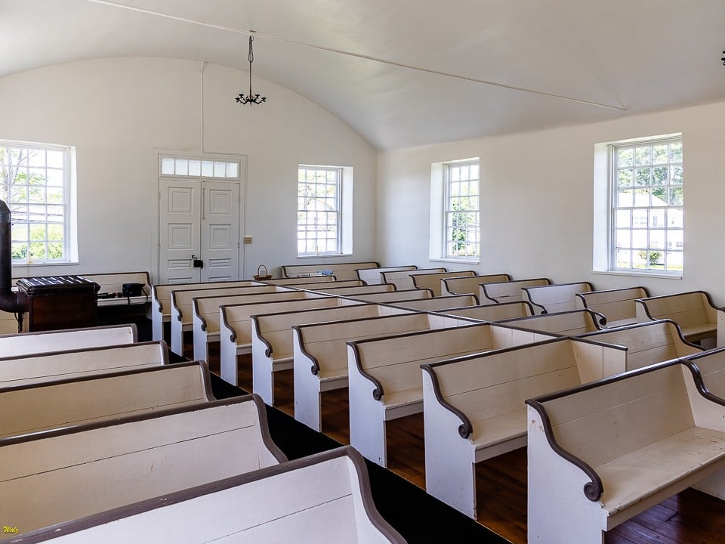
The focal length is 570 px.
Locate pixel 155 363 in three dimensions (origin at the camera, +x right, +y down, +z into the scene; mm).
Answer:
(-1199, 532, 3329)

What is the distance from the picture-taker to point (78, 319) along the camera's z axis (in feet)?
15.9

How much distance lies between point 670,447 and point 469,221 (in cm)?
704

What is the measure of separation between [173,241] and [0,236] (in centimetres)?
424

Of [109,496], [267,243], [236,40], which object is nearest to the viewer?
[109,496]

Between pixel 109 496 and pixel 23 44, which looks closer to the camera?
pixel 109 496

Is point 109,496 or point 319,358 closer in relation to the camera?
point 109,496

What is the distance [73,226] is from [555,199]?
6851 mm

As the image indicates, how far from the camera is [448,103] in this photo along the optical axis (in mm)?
8181

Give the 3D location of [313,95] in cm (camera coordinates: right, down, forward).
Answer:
(-83, -302, 982)

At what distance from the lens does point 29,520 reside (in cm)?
178

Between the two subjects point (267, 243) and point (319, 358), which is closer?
point (319, 358)

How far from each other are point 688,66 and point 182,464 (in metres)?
6.10

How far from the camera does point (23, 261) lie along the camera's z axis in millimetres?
7963

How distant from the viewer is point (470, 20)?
240 inches

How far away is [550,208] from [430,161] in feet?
8.31

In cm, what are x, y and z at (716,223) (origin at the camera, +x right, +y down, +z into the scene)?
(390, -54, 630)

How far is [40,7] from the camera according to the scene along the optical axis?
5622 millimetres

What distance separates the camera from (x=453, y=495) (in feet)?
9.23

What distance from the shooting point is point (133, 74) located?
852 cm

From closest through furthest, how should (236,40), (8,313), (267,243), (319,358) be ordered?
(319,358), (8,313), (236,40), (267,243)

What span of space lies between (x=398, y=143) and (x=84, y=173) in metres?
5.07

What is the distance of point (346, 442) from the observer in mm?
3755
